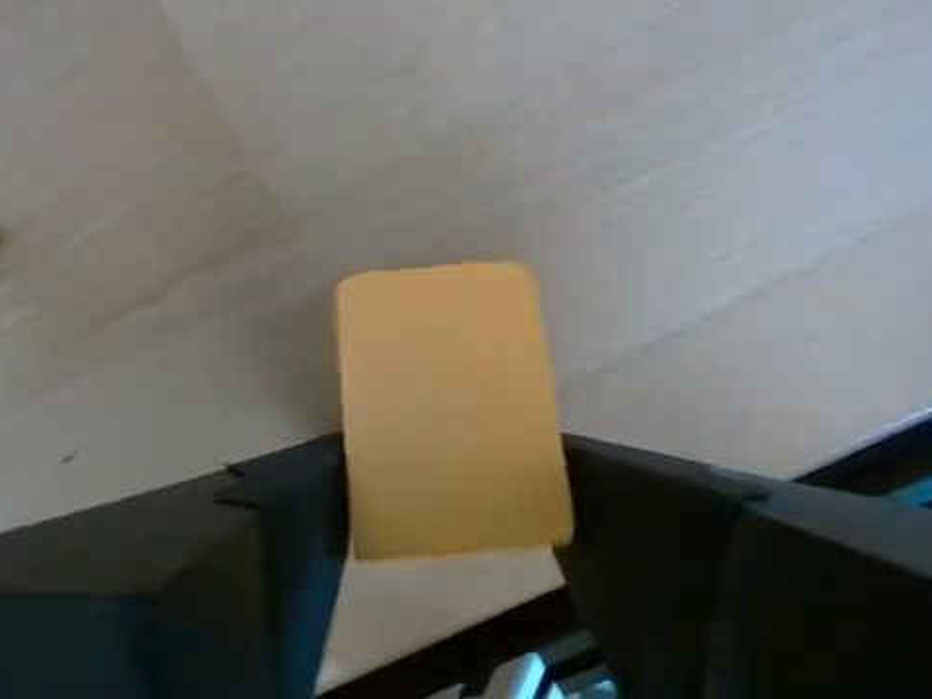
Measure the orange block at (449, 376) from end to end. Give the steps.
Physical size ~ 4.1 cm
Endpoints: (440, 267), (464, 553)
Apparent size = sqrt((464 - 440)**2 + (553 - 267)**2) = 287 px
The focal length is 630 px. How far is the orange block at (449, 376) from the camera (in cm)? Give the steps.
Depth = focal length * physical size / apparent size = 630 * 4.1 / 287 = 9.0 cm
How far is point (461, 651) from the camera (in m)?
0.135
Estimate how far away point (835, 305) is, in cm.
11.2
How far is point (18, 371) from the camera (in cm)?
9.8
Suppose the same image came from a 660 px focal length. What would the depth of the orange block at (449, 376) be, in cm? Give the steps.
Depth = focal length * physical size / apparent size = 660 * 4.1 / 287 = 9.4 cm
